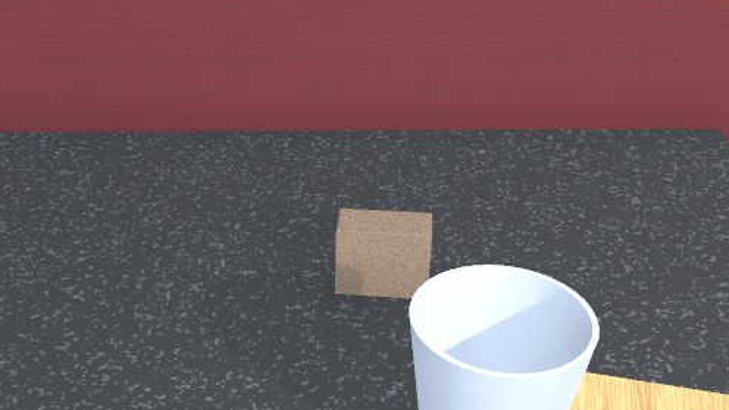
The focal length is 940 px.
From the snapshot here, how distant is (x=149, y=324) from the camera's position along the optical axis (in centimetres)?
60.7

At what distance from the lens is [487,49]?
82.9 cm

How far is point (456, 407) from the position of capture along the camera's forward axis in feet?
1.471

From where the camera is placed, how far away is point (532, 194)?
0.768 m

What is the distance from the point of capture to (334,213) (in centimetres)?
73.4

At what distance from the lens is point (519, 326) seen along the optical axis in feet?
1.669

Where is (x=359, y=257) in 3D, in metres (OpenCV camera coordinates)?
(-0.004, 0.035, 0.626)

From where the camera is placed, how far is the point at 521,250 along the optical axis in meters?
0.697

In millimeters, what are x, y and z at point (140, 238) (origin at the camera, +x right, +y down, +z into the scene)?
(-169, 25, 695)

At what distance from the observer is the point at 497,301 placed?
507 millimetres

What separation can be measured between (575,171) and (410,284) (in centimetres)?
23.6

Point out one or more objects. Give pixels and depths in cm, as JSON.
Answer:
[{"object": "box", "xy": [382, 253], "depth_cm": 62.3}]
